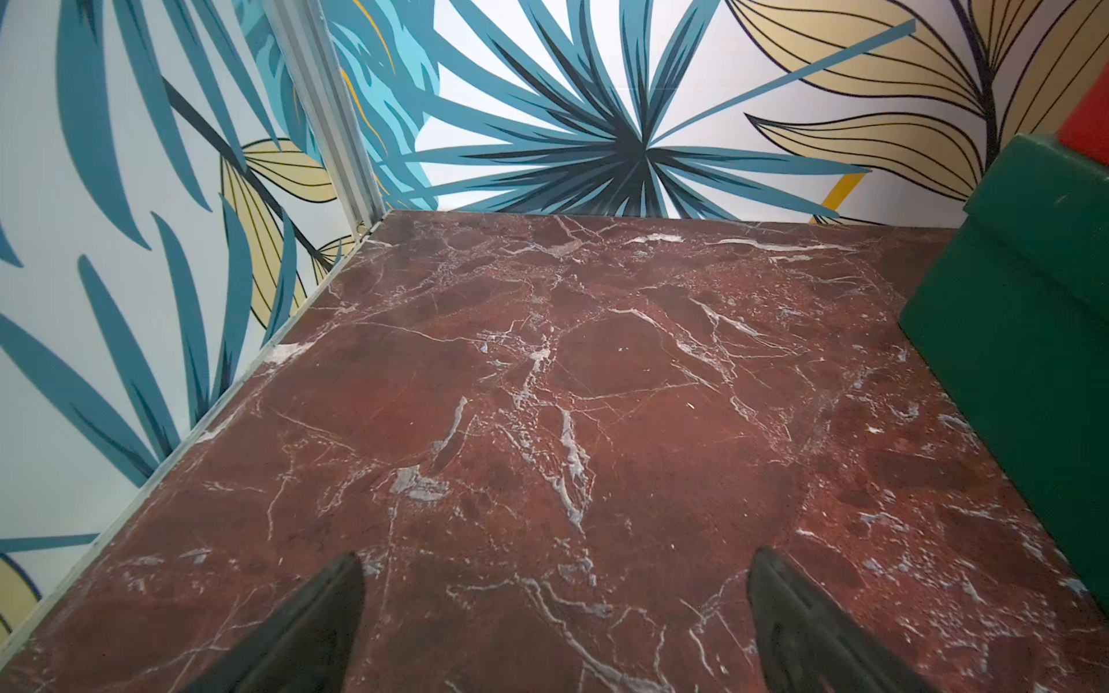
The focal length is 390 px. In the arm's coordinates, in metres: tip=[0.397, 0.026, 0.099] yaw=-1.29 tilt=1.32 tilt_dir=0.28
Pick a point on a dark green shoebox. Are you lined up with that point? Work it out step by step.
Dark green shoebox: pixel (1007, 311)
Spot straight below the gripper: (552, 660)
Error right in the picture ≈ 0.241 m
Error up in the picture ≈ 0.125 m
Picture right, in the arm's axes = (cos(yaw), sin(yaw)) = (cos(-1.29), sin(-1.29)) = (0.277, -0.961)
Picture up, in the arm's axes = (-sin(yaw), cos(yaw)) = (0.961, 0.277)
Move = error right × picture right + error up × picture up = 0.241 × (0.277, -0.961) + 0.125 × (0.961, 0.277) = (0.187, -0.197) m
New position = tip + move = (0.397, 0.026) + (0.187, -0.197) = (0.584, -0.171) m
Distance to move = √(0.187² + (-0.197)²) = 0.272 m
Lined up (within 0.02 m)? 0.272 ≥ 0.02, so no
